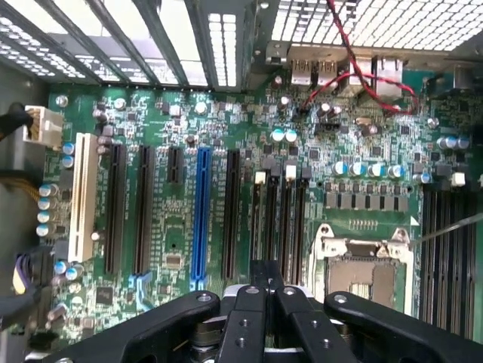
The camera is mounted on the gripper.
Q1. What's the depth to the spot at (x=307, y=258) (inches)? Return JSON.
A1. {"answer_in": 8}

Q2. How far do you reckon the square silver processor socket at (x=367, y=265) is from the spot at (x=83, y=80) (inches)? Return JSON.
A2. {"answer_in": 9}

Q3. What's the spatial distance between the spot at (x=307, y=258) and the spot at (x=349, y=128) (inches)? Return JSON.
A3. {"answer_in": 4}

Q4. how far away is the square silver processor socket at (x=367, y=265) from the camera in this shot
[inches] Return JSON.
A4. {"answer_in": 8}

